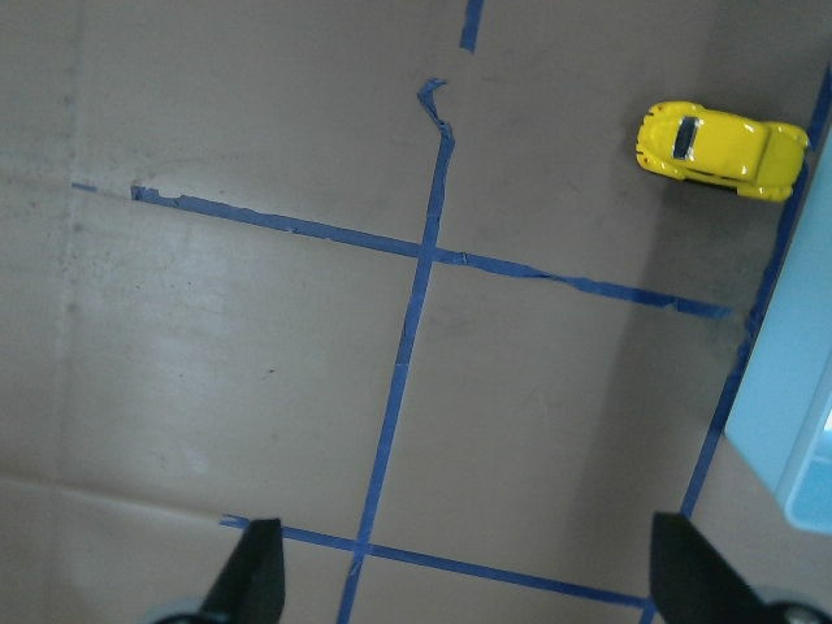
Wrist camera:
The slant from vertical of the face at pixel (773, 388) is 3 degrees.
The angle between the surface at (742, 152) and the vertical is 87 degrees.
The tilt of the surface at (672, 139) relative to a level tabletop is 35 degrees.
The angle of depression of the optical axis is 76 degrees.
